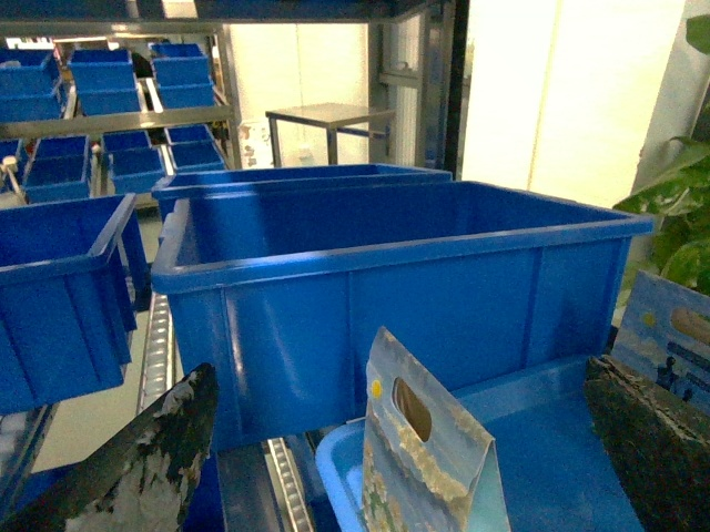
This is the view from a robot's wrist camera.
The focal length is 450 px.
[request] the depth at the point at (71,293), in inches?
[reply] 18.4
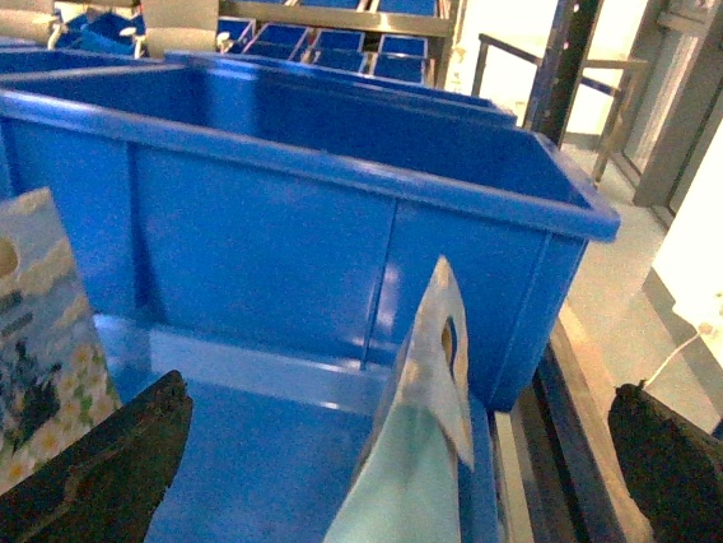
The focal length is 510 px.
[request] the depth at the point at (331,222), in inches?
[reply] 12.9
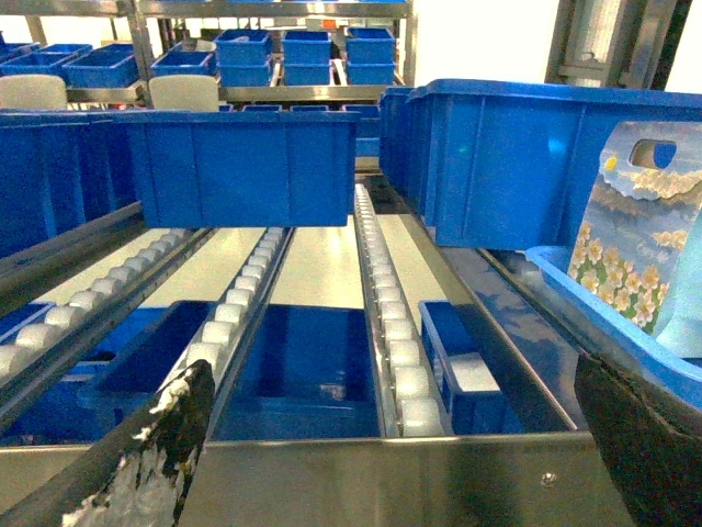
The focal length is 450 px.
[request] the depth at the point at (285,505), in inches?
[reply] 7.8
